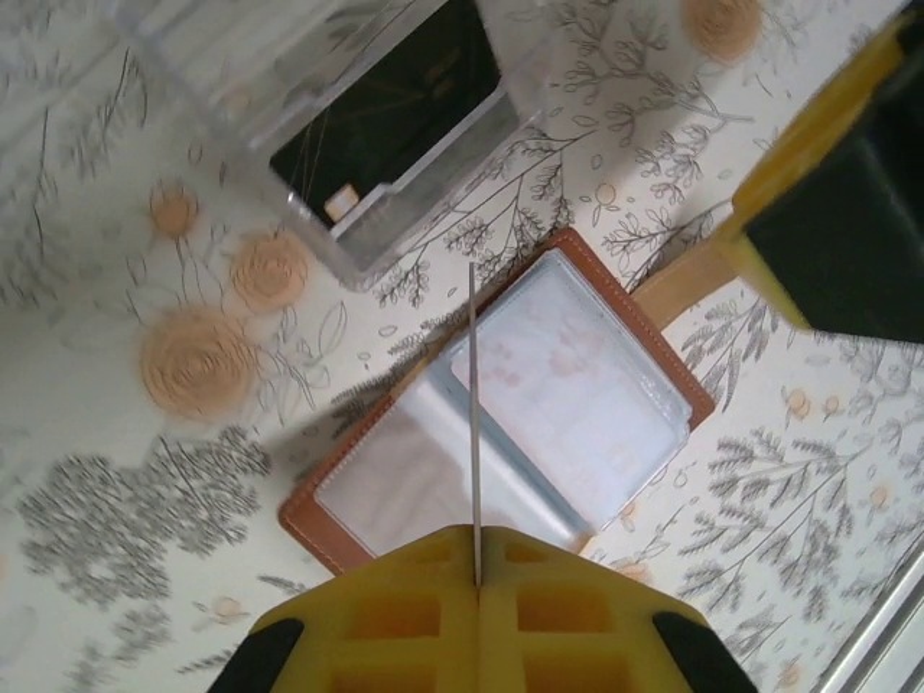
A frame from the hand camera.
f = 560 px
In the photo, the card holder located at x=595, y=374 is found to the right of the gripper.
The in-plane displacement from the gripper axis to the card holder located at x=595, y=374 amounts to 1.9 inches to the right and 1.4 inches down.
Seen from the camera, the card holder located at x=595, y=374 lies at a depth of 8.8 inches.
